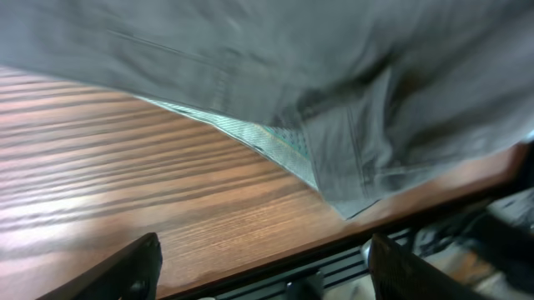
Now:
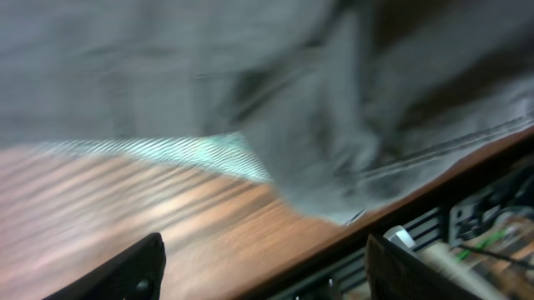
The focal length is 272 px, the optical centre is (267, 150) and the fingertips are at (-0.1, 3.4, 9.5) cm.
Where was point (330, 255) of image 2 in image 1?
[321, 252]
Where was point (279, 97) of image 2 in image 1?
[331, 111]
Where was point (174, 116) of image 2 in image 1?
[257, 107]
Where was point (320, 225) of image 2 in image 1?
[320, 223]
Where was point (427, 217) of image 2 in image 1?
[399, 235]
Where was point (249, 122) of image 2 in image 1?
[309, 122]
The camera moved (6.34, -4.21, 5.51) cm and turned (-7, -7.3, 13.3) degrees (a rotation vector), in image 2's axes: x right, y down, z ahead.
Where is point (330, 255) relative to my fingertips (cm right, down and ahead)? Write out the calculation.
In image 1: (321, 252)
Lens distortion: small
Without the rotation = (321, 252) rotated by (7, 7.3, -13.3) degrees = (374, 200)
Shift in y = 200 − 255 = -55 px
Pixels from centre = 200 − 150 = 50 px
Depth = (focal length × move down − pixels from centre × move ahead) / shift = (272 × (-4.21) − 50 × 5.51) / (-55) = (-1145.12 − 275.5) / (-55) = -1420.62 / (-55) = 25.8 cm
Right of the camera = (x − centre x) × depth / focal length = (330 − 267) × 25.8 / 272 = 6.0 cm
Down from the camera = (y − centre y) × depth / focal length = (255 − 150) × 25.8 / 272 = 10.0 cm
From the fingertips = (right, down, depth) − fingertips = (6.0, 10.0, 25.8) − (-0.1, 3.4, 9.5) = (6.1, 6.6, 16.3) cm
Between the fingers? no
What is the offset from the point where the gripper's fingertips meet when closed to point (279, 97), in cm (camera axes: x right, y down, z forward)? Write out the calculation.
In image 1: (331, 111)
Lens distortion: small
Without the rotation = (331, 111) rotated by (7, 7.3, -13.3) degrees = (356, 55)
Shift in x = 356 − 279 = 77 px
Pixels from centre = 356 − 267 = 89 px
Depth = (focal length × move right − pixels from centre × move ahead) / shift = (272 × 6.34 − 89 × 5.51) / 77 = (1724.48 − 490.39) / 77 = 1234.09 / 77 = 16.0 cm
Right of the camera = (x − centre x) × depth / focal length = (279 − 267) × 16.0 / 272 = 0.7 cm
Down from the camera = (y − centre y) × depth / focal length = (97 − 150) × 16.0 / 272 = -3.1 cm
From the fingertips = (right, down, depth) − fingertips = (0.7, -3.1, 16.0) − (-0.1, 3.4, 9.5) = (0.8, -6.5, 6.5) cm
Between the fingers? no
